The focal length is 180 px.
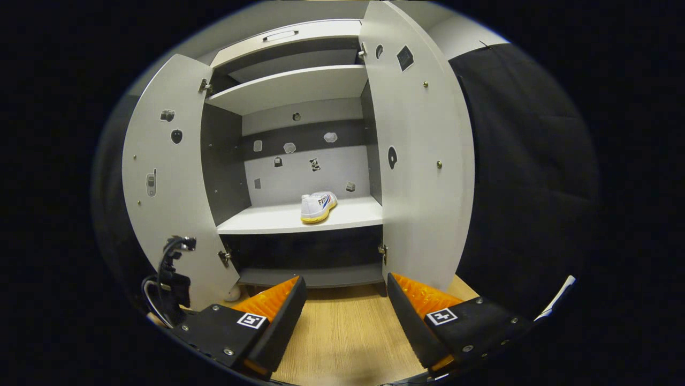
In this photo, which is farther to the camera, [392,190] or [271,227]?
[271,227]

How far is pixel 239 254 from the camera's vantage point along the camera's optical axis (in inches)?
20.35

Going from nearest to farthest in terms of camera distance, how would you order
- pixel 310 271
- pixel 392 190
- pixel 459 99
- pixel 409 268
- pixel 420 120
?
pixel 459 99 < pixel 420 120 < pixel 409 268 < pixel 392 190 < pixel 310 271

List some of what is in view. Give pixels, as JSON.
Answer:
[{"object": "cable", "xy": [160, 266]}]

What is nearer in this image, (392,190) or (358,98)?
(392,190)

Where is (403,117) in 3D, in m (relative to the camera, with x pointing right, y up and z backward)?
(0.083, 0.126, -0.204)

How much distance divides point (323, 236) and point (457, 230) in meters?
0.671

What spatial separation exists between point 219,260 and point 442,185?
561 mm

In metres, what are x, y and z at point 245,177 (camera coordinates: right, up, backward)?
(-0.399, 0.094, -0.615)

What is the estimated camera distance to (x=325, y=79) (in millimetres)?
391

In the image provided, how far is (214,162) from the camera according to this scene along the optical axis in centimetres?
42.2

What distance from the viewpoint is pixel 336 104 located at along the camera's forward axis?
1.886 ft

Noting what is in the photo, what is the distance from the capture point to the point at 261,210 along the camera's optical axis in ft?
1.856

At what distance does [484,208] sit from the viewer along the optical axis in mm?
798

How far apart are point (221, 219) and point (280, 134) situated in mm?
412

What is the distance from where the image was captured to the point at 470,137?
0.099 meters

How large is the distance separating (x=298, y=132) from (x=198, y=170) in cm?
39.4

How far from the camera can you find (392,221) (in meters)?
0.329
